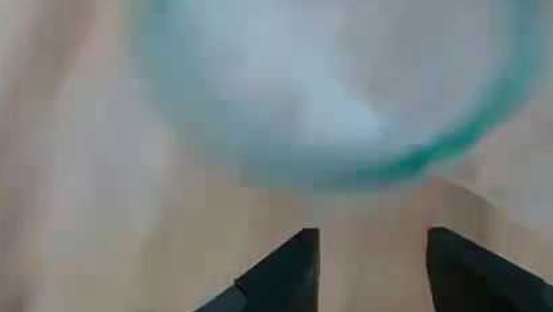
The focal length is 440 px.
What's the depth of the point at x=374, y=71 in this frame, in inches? About 8.3 in.
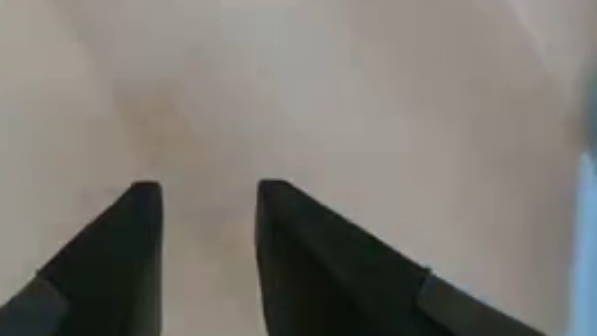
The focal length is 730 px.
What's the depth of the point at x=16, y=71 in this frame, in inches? About 5.9 in.
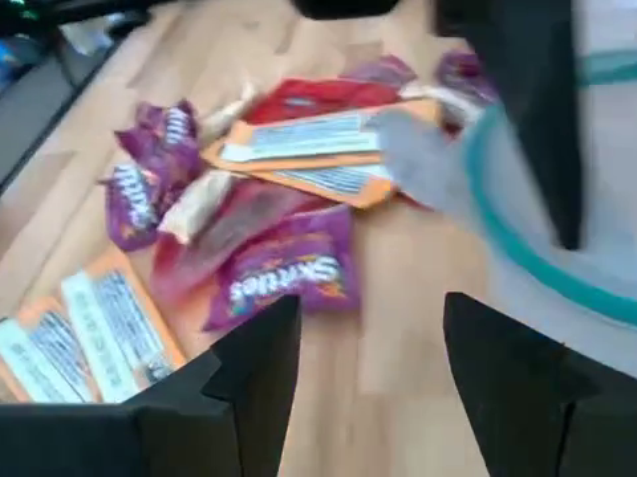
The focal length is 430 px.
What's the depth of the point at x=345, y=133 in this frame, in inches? About 11.1 in.
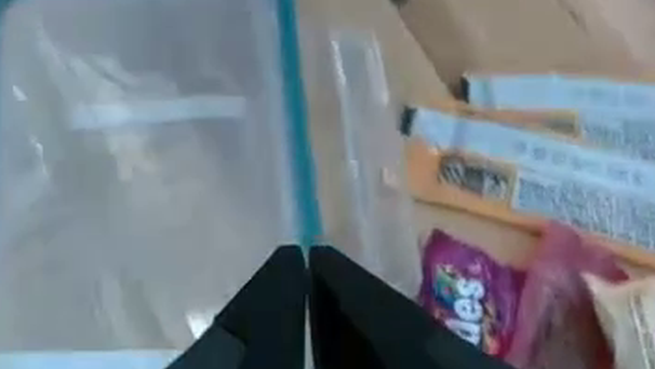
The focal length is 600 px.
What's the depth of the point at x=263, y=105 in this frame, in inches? About 10.6 in.
